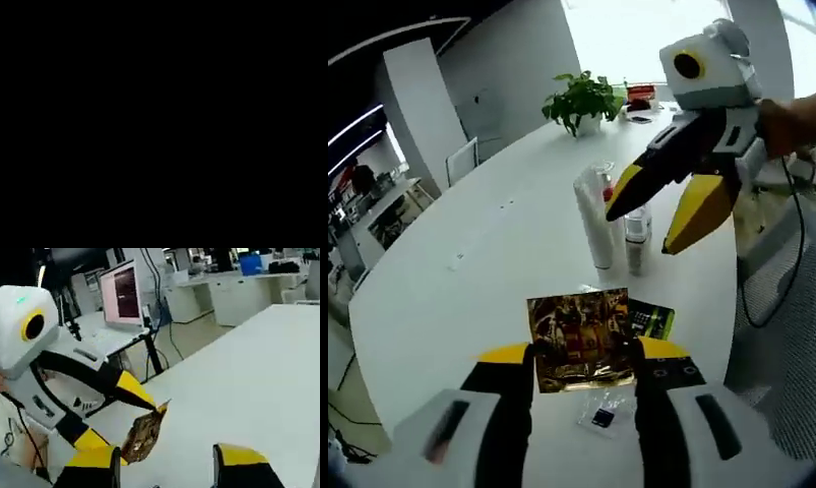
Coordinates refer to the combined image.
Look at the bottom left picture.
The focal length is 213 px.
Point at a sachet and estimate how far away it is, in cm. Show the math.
Position in the image: (143, 434)
Opposite edges: (132, 426), (158, 438)
Size in the image = sqrt((158 - 132)^2 + (438 - 426)^2) = 29 px
Actual size ≈ 2.5 cm
Depth = focal length * actual size / size in the image = 213 * 2.5 / 29 = 18.4 cm
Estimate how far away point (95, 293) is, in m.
5.153
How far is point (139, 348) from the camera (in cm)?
222.7
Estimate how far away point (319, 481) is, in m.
0.114
